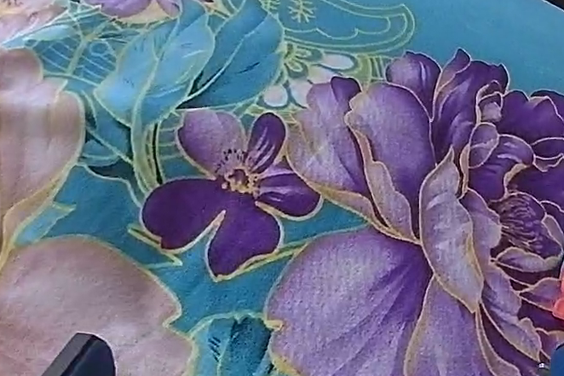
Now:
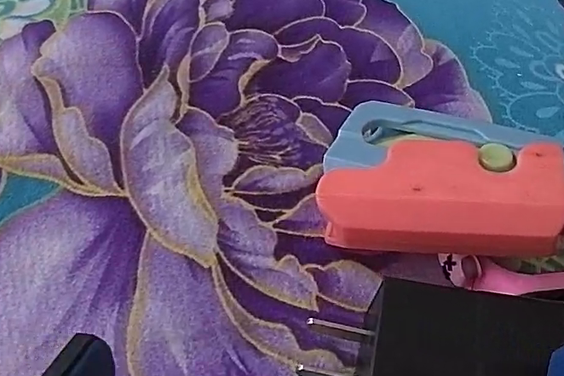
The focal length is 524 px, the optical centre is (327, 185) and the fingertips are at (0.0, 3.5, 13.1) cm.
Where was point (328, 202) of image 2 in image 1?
out of view
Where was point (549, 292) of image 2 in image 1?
out of view
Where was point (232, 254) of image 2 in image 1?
[490, 308]
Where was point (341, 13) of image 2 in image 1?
out of view
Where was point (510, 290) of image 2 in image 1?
out of view
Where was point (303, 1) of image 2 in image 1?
[552, 121]
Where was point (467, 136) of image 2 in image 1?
out of view
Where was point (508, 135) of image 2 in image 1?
out of view
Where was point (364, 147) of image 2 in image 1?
out of view
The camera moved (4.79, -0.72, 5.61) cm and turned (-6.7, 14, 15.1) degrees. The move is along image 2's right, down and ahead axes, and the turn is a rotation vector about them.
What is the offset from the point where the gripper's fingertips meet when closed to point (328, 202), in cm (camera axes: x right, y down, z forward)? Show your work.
Same point in image 1: out of view, so can't triangulate
Depth by eye ≈ 13.9 cm
Right of the camera = (x − centre x) × depth ÷ focal length = (328 − 327) × 13.9 ÷ 524 = 0.0 cm
Down from the camera = (y − centre y) × depth ÷ focal length = (202 − 185) × 13.9 ÷ 524 = 0.5 cm
Offset = (right, down, depth) − fingertips = (0.0, 0.5, 13.9) − (0.0, 3.5, 13.1) = (0.0, -3.0, 0.8) cm
Would the fingertips close on that exact spot? no
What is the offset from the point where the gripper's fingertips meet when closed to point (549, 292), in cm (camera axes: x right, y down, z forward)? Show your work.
Same point in image 1: out of view, so can't triangulate
Depth by eye ≈ 13.6 cm
Right of the camera ≈ 6.2 cm
Down from the camera ≈ 3.0 cm
Offset = (right, down, depth) − fingertips = (6.2, 3.0, 13.6) − (0.0, 3.5, 13.1) = (6.2, -0.5, 0.5) cm
Would the fingertips close on that exact spot? no
